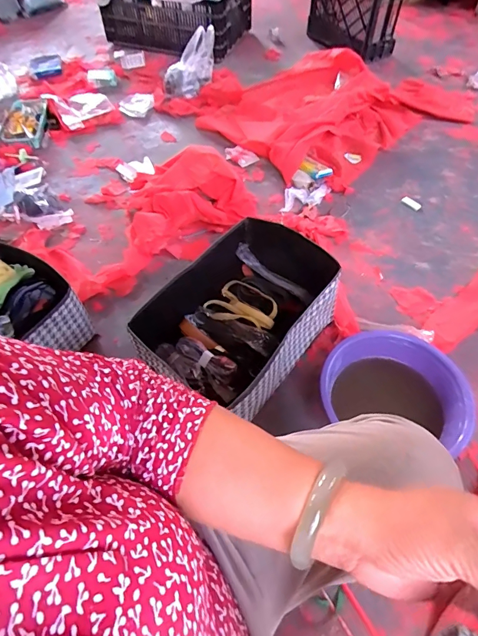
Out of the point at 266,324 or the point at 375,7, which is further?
the point at 375,7

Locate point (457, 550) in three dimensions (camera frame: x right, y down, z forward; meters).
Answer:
(0.119, 0.127, 0.220)

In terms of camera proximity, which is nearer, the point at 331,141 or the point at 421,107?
the point at 331,141

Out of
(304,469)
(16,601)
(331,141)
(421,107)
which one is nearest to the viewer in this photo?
(16,601)

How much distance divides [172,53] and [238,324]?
168.1 cm

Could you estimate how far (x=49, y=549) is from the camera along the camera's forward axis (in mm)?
181

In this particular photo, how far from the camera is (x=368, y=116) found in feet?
4.97

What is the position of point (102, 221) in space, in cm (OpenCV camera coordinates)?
(-44.1, -31.2, 130.3)

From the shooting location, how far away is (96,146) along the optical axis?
1559mm

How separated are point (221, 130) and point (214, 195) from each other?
1.295 feet

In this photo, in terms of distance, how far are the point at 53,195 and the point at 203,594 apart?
135.1 centimetres

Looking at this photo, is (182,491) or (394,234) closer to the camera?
(182,491)

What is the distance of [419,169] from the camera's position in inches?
53.26

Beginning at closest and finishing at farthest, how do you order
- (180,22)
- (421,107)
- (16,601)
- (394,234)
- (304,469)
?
(16,601) → (304,469) → (394,234) → (421,107) → (180,22)

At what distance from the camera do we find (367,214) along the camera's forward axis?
4.127ft

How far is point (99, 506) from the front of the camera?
0.780 feet

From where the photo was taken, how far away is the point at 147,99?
5.365 feet

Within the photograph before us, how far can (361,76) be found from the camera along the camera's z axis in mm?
1623

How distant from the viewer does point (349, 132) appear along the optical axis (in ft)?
4.78

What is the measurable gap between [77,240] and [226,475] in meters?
1.14

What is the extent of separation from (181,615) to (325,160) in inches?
54.54

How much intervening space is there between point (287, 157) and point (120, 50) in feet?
3.95

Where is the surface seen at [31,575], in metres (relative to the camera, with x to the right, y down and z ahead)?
(-0.087, 0.108, 0.170)
